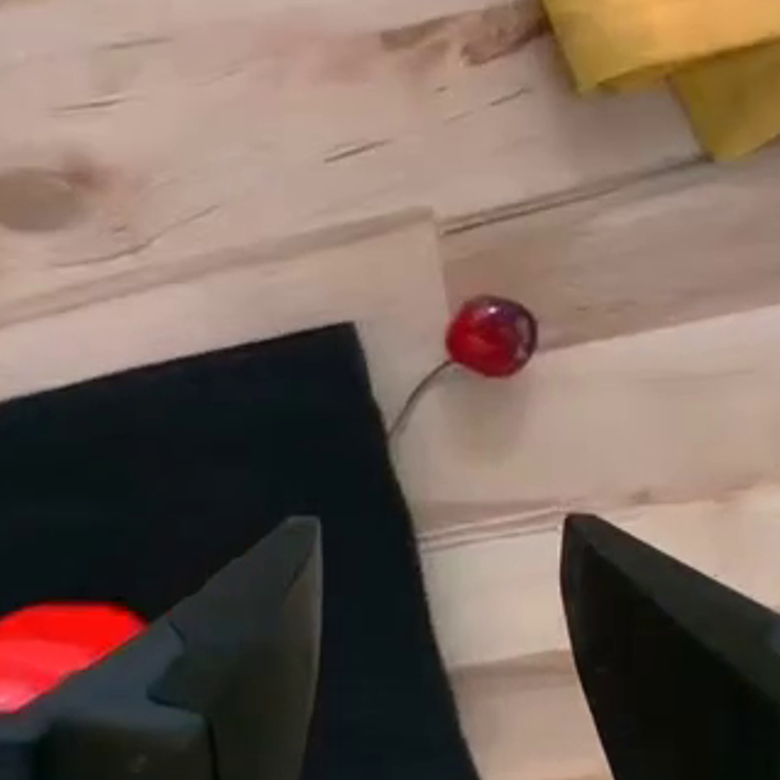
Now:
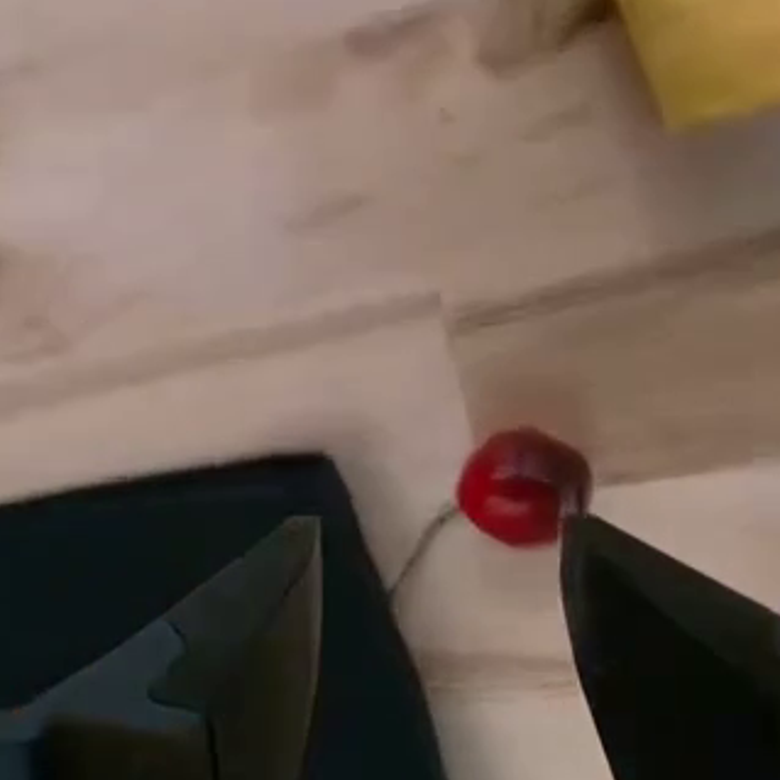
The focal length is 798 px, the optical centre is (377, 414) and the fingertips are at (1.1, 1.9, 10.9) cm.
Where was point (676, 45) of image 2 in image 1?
[586, 37]
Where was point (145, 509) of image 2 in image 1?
[199, 375]
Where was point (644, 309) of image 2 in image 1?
[564, 219]
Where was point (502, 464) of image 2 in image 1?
[479, 313]
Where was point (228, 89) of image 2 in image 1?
[296, 63]
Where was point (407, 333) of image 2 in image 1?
[409, 237]
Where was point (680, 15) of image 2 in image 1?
[588, 19]
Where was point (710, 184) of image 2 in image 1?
[603, 136]
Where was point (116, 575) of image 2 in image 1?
[164, 438]
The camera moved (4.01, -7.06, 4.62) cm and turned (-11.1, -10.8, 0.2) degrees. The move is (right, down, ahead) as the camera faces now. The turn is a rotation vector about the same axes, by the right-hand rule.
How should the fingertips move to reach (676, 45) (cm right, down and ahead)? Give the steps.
In image 1: (586, 37)
Lens distortion: small
With the camera's turn undone = (586, 37) rotated by (11.1, 10.8, -0.2) degrees = (796, -216)
Disparity in y = -216 - 45 = -261 px
Pixels from centre = -216 - 414 = -630 px
Depth = (focal length * move down - pixels from centre * move ahead) / disparity = (798 * (-7.06) - (-630) * 4.62) / (-261) = (-5633.88 - (-2910.6)) / (-261) = -2723.28 / (-261) = 10.4 cm
Right of the camera = (x - centre x) * depth / focal length = (676 - 377) * 10.4 / 798 = 3.9 cm
Down from the camera = (y - centre y) * depth / focal length = (45 - 414) * 10.4 / 798 = -4.8 cm
Offset = (right, down, depth) - fingertips = (3.9, -4.8, 10.4) - (1.1, 1.9, 10.9) = (2.8, -6.7, -0.5) cm
Between the fingers? no
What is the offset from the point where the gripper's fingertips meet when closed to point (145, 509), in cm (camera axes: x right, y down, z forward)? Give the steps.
In image 1: (199, 375)
Lens distortion: small
With the camera's turn undone = (199, 375) rotated by (11.1, 10.8, -0.2) degrees = (350, 219)
Disparity in y = 219 - 509 = -290 px
Pixels from centre = 219 - 414 = -195 px
Depth = (focal length * move down - pixels from centre * move ahead) / disparity = (798 * (-7.06) - (-195) * 4.62) / (-290) = (-5633.88 - (-900.9)) / (-290) = -4732.98 / (-290) = 16.3 cm
Right of the camera = (x - centre x) * depth / focal length = (145 - 377) * 16.3 / 798 = -4.7 cm
Down from the camera = (y - centre y) * depth / focal length = (509 - 414) * 16.3 / 798 = 1.9 cm
Offset = (right, down, depth) - fingertips = (-4.7, 1.9, 16.3) - (1.1, 1.9, 10.9) = (-5.8, 0.0, 5.4) cm
Between the fingers? no
